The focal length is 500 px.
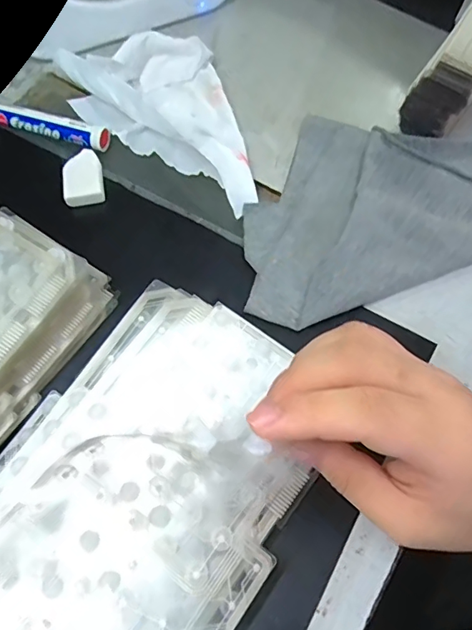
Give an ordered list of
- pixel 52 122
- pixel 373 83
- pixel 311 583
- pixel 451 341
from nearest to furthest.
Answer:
pixel 311 583, pixel 451 341, pixel 52 122, pixel 373 83

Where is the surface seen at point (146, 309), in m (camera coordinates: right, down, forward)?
(-0.053, -0.003, 0.295)

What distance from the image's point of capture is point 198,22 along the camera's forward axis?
1.398 feet

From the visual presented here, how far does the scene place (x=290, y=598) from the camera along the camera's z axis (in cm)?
25.0

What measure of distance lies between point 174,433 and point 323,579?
0.349ft

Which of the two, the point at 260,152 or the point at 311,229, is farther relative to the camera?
the point at 260,152

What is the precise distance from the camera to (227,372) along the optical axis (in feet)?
0.888

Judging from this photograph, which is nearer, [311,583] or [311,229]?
[311,583]

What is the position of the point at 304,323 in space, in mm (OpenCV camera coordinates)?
(41, 5, 302)

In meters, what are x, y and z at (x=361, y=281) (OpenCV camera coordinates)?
(0.077, -0.020, 0.306)

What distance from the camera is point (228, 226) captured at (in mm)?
336

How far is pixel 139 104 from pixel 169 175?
5.6 centimetres

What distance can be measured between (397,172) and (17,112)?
275mm

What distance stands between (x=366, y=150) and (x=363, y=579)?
0.902 ft

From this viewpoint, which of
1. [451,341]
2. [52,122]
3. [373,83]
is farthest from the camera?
[373,83]

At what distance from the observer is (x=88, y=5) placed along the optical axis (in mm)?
379

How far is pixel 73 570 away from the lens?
0.762 ft

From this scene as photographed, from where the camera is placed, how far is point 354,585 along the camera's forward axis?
0.247m

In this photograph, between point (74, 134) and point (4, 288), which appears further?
point (74, 134)

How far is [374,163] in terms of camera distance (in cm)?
35.1

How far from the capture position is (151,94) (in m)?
0.385

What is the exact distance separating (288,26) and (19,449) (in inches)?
15.24

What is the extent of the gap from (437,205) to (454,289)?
62mm
